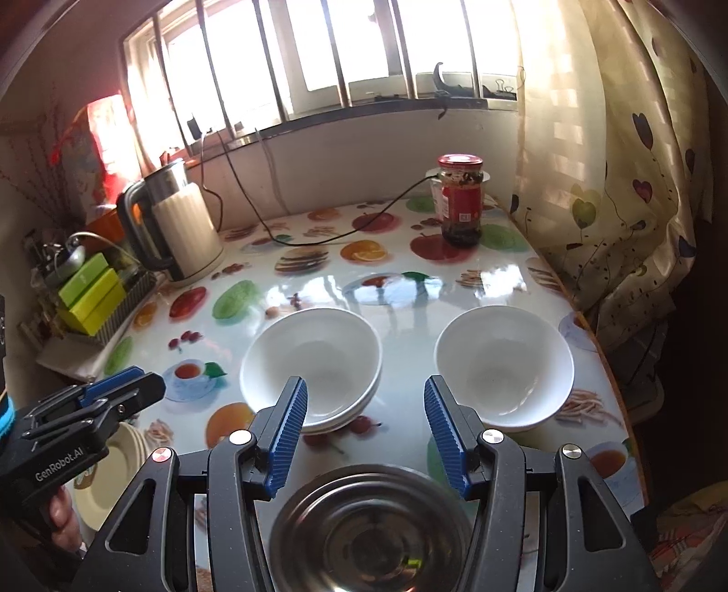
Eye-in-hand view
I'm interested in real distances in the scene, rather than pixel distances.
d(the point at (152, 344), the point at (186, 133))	544 millimetres
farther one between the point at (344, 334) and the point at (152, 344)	the point at (152, 344)
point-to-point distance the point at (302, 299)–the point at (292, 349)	153 millimetres
